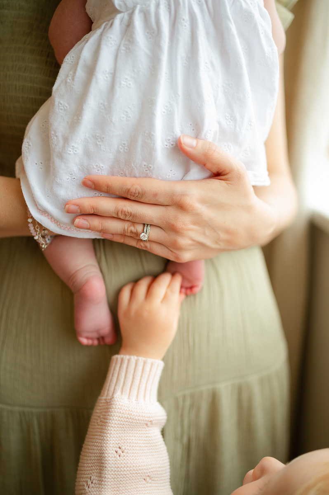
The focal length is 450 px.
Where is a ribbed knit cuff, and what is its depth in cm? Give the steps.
Pixel: (133, 378)
Edges: (105, 380), (160, 375)
Size in pixels = √((160 − 105)² + (380 − 375)²) = 55 px
Real size ≈ 4.8 cm
Distance from the camera = focal length × real size ÷ size in pixels = 450 × 4.8 ÷ 55 = 39.3 cm
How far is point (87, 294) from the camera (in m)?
0.397
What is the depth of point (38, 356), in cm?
42.4
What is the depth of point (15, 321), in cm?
42.7
